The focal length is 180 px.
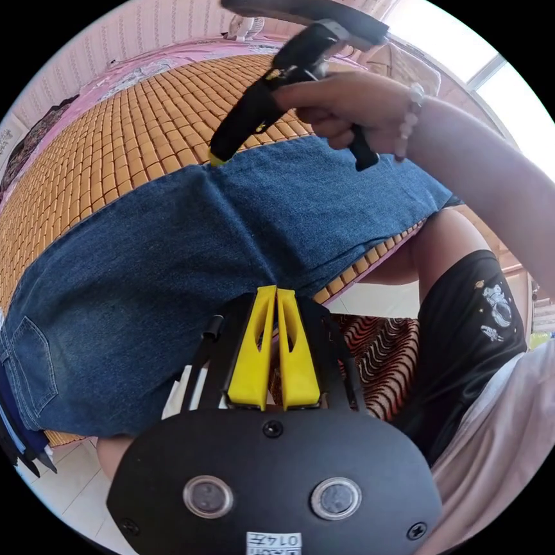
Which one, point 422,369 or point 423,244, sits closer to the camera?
point 422,369

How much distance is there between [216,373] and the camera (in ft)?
0.211

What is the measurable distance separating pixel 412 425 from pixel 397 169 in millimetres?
408

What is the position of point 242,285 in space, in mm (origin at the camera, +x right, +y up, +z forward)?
(-31, -7, 161)

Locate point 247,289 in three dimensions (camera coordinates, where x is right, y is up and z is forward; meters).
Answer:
(-0.027, -0.010, 0.161)

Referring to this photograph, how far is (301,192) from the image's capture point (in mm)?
197

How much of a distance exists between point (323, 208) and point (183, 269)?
162mm

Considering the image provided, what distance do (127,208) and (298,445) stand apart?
9.37 inches

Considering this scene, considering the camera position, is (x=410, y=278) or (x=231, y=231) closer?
(x=231, y=231)

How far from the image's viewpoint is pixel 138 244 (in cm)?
14.5

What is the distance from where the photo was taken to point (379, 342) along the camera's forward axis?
0.271 meters

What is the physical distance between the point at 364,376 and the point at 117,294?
34.5cm

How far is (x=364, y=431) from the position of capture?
0.040 metres

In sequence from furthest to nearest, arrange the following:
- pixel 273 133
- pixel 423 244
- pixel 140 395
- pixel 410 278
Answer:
pixel 410 278, pixel 423 244, pixel 273 133, pixel 140 395

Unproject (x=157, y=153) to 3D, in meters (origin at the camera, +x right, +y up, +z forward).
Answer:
(-0.167, 0.175, 0.185)

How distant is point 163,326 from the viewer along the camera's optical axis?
0.140m

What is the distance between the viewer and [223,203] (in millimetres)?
173

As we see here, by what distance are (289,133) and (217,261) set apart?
0.230 m

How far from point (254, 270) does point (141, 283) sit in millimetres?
109

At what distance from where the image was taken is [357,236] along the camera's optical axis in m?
0.199

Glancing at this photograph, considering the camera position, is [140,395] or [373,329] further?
[373,329]

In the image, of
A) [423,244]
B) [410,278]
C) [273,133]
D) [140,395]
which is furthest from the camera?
[410,278]

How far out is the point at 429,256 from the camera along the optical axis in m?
0.264
